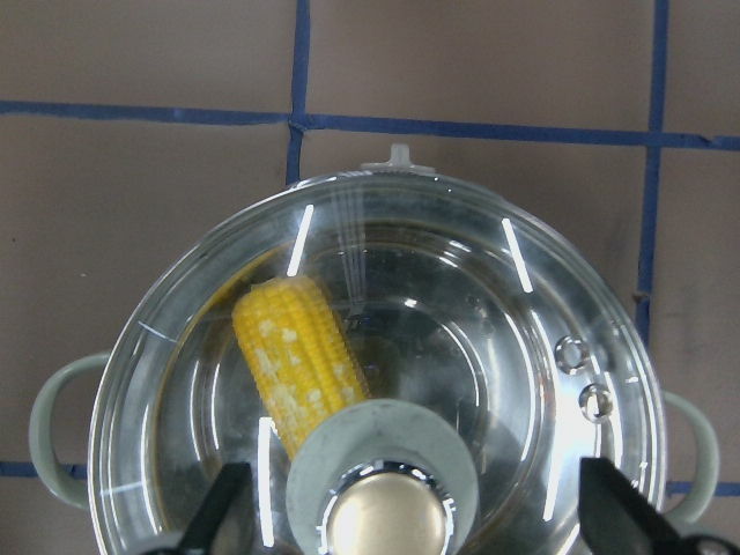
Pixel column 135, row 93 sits 34.9 cm from the camera.
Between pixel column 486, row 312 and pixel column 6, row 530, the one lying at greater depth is pixel column 6, row 530.
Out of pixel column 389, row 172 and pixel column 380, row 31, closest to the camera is pixel column 389, row 172.
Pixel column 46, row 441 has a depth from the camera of 23.6 cm.
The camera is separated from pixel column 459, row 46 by 35.4 cm.
